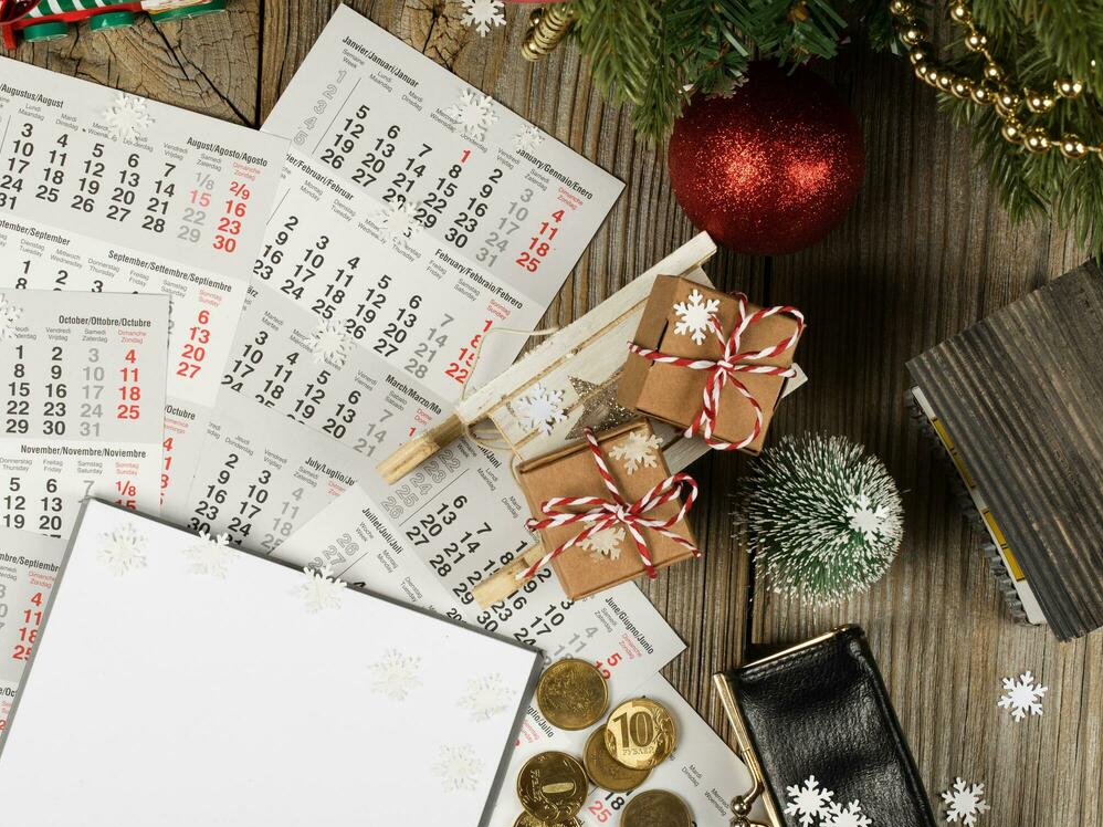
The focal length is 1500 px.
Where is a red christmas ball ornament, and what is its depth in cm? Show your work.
Location: (768, 161)
Edges: (679, 200), (858, 122)
Size in the image = √((858 - 679)² + (200 - 122)²) = 195 px
Physical size ≈ 5.8 cm
Depth = focal length · physical size / size in the image = 1500 · 5.8 / 195 = 44.6 cm
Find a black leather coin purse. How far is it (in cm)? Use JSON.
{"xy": [837, 782], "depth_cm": 47.5}
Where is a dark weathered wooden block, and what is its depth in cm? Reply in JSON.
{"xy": [1082, 450], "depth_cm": 44.9}
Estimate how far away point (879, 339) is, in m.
0.50
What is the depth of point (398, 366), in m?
0.50
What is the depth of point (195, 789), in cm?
49.3
